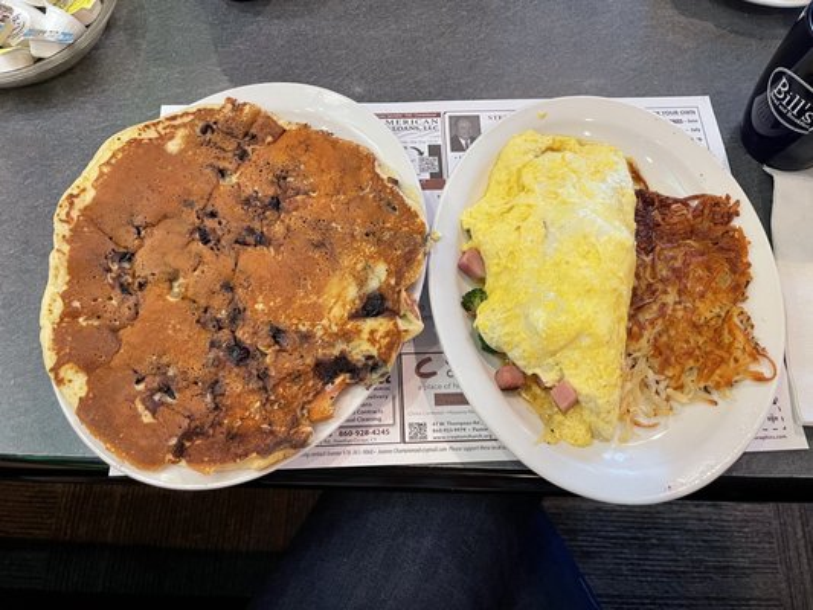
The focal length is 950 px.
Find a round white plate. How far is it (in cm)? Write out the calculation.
Pixel: (691, 424)
Endpoints: (551, 101), (658, 500)
Span in pixels = sqrt((658 - 551)^2 + (500 - 101)^2) = 413 px
Real span: about 26.5 cm
Depth = focal length * real span / span in pixels = 950 * 26.5 / 413 = 61.0 cm
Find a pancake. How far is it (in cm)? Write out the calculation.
Pixel: (224, 285)
Endpoints: (63, 392), (392, 179)
Span in pixels = sqrt((392 - 63)^2 + (392 - 179)^2) = 392 px
Real span: about 24.0 cm
Depth = focal length * real span / span in pixels = 950 * 24.0 / 392 = 58.2 cm
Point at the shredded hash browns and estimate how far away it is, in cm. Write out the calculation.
Pixel: (688, 308)
Endpoints: (670, 412), (694, 195)
Span in pixels = sqrt((694 - 670)^2 + (412 - 195)^2) = 218 px
Real span: about 14.6 cm
Depth = focal length * real span / span in pixels = 950 * 14.6 / 218 = 63.6 cm
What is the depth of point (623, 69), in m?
0.753
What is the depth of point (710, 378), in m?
0.620
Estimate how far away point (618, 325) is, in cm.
61.0
